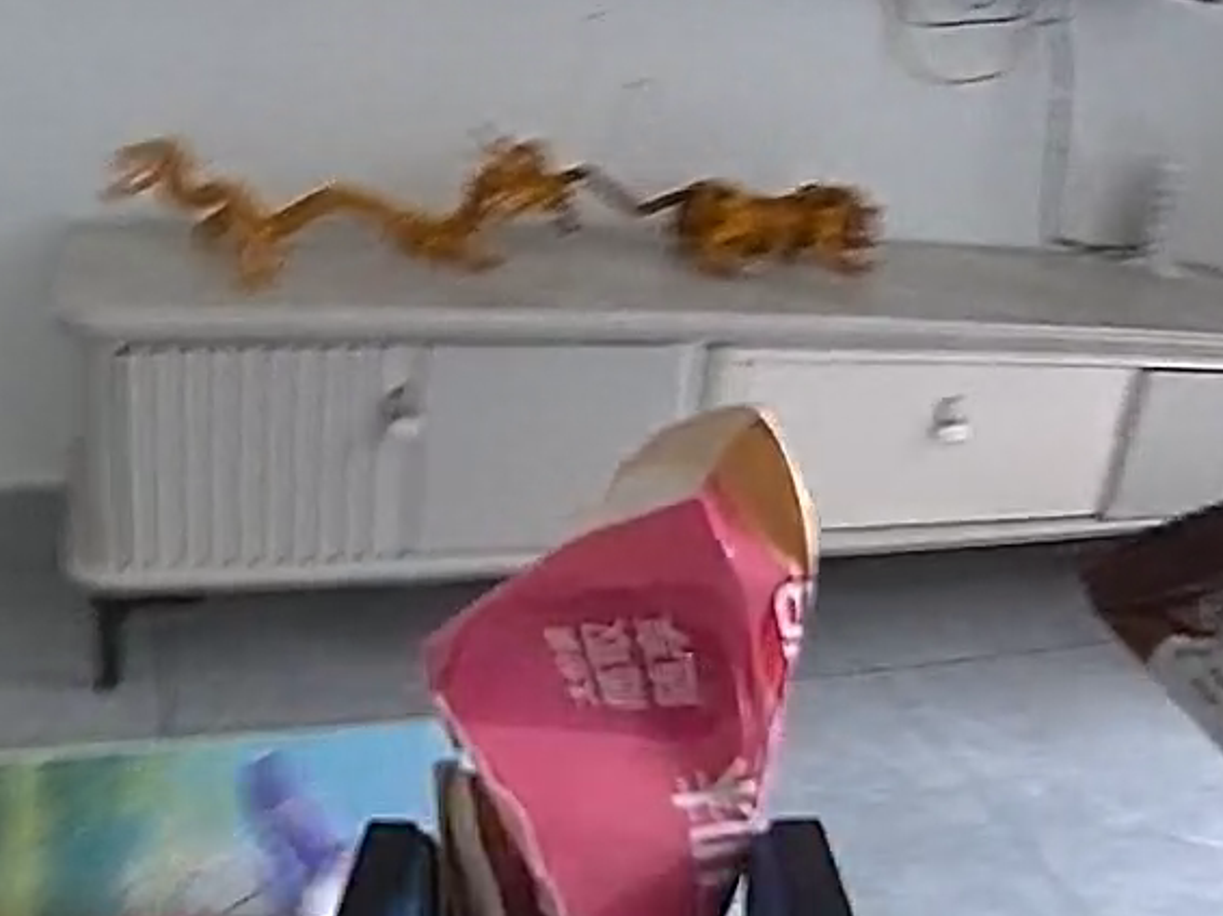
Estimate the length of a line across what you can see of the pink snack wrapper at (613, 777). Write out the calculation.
True span ≈ 2.8 cm
Opposite edges: (456, 744), (761, 808)
Apparent span = √((761 - 456)² + (808 - 744)²) = 312 px
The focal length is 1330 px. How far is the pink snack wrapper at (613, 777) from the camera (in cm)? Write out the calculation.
Distance = focal length · true span / apparent span = 1330 · 2.8 / 312 = 11.9 cm
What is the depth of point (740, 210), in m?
1.446
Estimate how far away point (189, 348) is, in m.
1.164
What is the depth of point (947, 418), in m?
1.489
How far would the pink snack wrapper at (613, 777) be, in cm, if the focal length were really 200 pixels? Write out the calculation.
Distance = focal length · true span / apparent span = 200 · 2.8 / 312 = 1.8 cm
